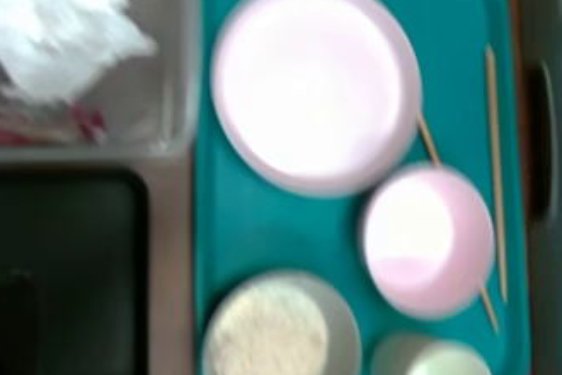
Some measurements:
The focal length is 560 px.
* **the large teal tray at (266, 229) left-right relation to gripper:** left
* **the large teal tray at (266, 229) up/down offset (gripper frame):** down by 0.22 m
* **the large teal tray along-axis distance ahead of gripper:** 0.30 m
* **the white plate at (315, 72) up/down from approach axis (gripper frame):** down by 0.12 m
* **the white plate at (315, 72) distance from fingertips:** 0.40 m
